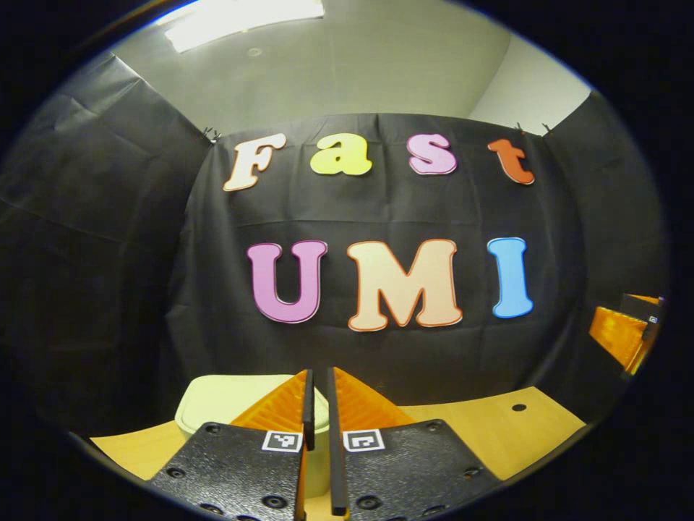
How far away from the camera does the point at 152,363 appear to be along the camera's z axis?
542 mm

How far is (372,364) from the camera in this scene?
2.083ft

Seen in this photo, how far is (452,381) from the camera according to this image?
0.601m

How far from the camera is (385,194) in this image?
2.369 ft

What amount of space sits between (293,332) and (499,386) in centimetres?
75.0

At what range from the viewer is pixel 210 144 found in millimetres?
866

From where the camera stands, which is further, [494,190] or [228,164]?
[228,164]

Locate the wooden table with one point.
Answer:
(497, 427)

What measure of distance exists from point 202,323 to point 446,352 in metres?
0.868

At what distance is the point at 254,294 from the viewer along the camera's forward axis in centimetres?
71.9

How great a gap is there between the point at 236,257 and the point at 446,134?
3.215 ft

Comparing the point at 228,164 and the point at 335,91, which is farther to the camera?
the point at 335,91

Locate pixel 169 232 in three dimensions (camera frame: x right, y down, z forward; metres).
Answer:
(-0.673, -0.126, 0.688)

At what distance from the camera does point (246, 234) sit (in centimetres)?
74.7

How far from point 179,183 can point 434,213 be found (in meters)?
0.971

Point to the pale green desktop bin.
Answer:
[223, 399]

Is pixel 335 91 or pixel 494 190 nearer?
pixel 494 190

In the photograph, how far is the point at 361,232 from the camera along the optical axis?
700 mm

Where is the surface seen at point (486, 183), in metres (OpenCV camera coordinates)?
(0.505, -0.310, 0.679)
